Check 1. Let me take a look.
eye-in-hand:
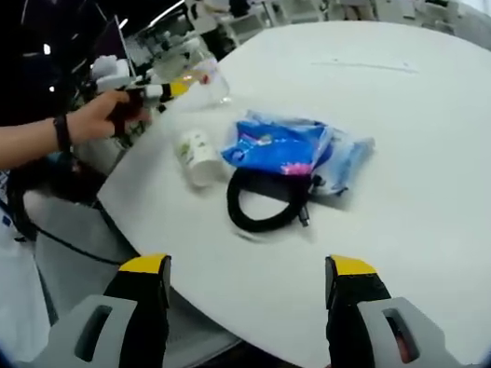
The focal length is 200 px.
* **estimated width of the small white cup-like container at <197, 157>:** 6cm
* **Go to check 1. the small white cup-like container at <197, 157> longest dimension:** 10cm
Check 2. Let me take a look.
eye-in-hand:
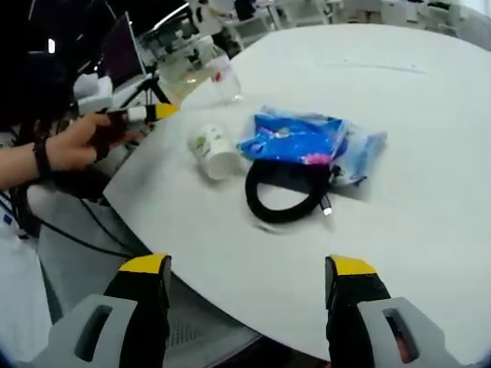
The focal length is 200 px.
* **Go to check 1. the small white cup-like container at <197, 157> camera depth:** 28cm
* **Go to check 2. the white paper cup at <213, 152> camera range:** 28cm
